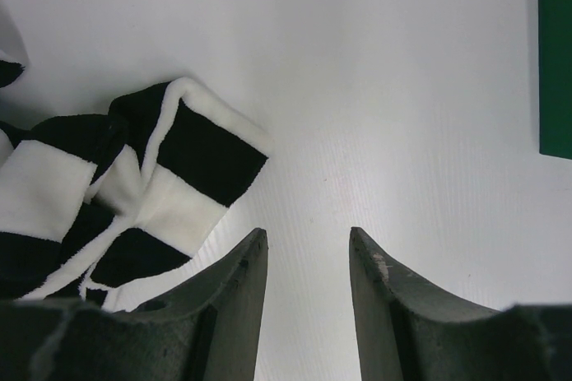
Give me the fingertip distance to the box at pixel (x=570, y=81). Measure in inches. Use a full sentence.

Distance from the claw tips to the box at pixel (x=570, y=81) is estimated at 11.8 inches.

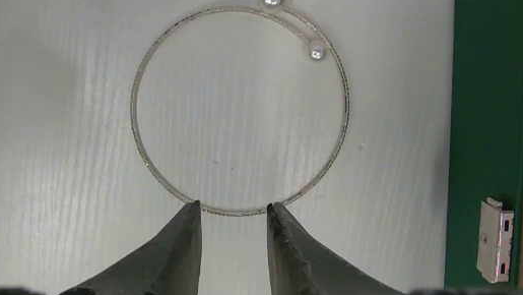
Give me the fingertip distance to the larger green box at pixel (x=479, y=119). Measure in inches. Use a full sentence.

Distance from the claw tips to the larger green box at pixel (x=479, y=119) is estimated at 5.1 inches.

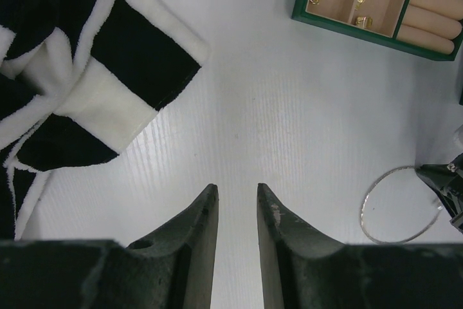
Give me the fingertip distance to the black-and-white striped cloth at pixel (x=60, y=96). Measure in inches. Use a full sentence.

Distance from the claw tips to the black-and-white striped cloth at pixel (x=60, y=96) is estimated at 5.8 inches.

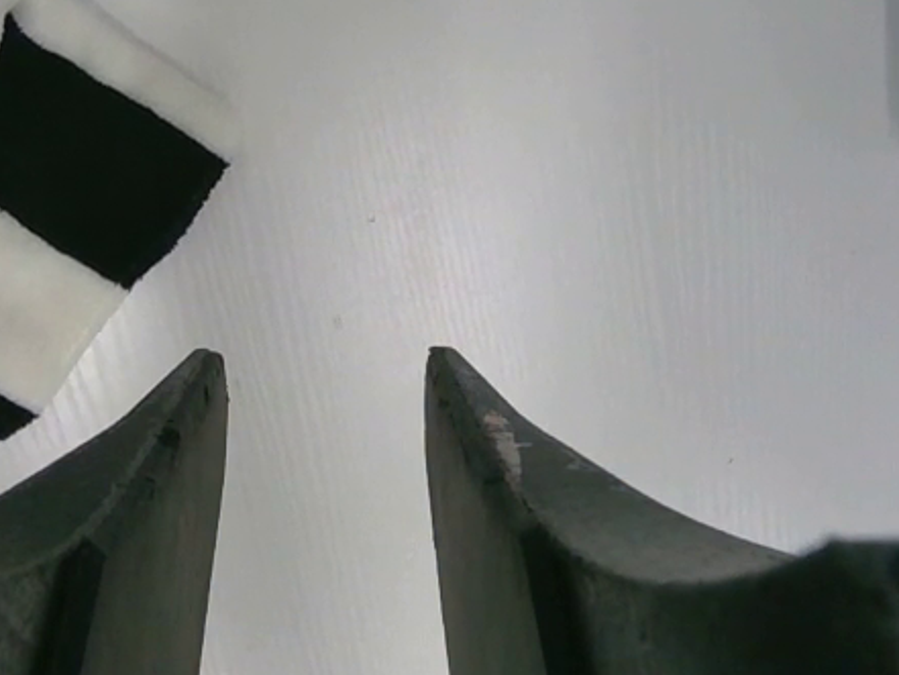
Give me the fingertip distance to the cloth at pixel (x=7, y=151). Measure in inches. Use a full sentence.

Distance from the claw tips to the cloth at pixel (x=7, y=151) is estimated at 6.5 inches.

